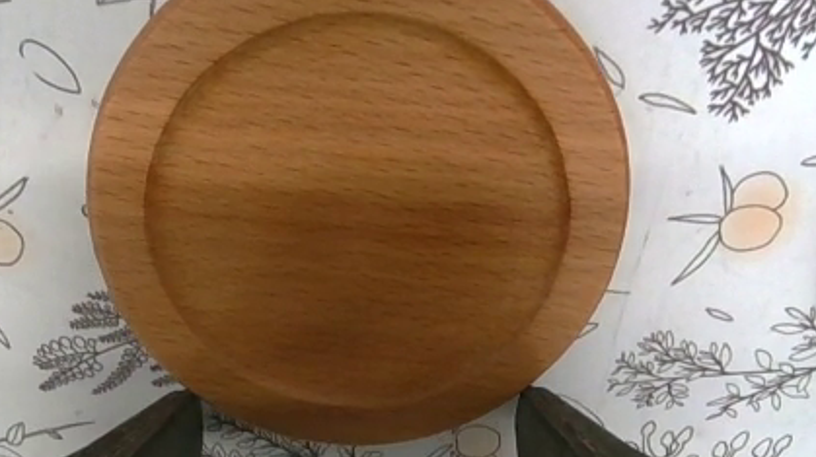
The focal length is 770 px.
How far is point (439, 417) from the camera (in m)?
0.15
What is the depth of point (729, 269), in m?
0.14
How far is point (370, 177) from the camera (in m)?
0.12
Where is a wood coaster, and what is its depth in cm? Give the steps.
Pixel: (357, 174)
Opposite edges: (88, 186), (628, 186)
Apparent size = 628 - 88 = 540 px
Physical size ≈ 8.7 cm
Depth = focal length × physical size / apparent size = 770 × 8.7 / 540 = 12.4 cm
